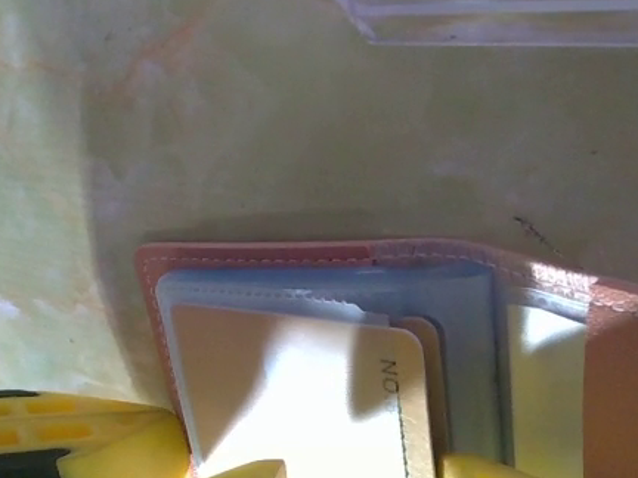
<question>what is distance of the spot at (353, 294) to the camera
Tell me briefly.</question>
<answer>Somewhere near 0.093 meters.</answer>
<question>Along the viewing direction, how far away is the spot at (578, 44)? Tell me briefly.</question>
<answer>Around 0.078 meters.</answer>
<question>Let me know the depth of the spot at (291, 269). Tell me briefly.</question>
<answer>That's 0.107 meters.</answer>
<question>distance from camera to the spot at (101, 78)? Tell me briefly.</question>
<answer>It's about 0.123 meters away.</answer>
